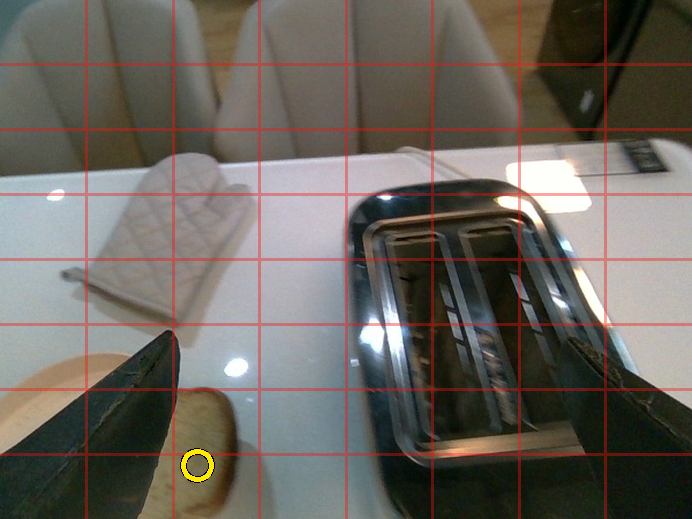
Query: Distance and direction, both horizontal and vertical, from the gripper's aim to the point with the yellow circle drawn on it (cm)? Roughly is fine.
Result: Left: 11 cm / down: 25 cm.
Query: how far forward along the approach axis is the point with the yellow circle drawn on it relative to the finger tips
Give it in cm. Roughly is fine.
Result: Approx. 14 cm.
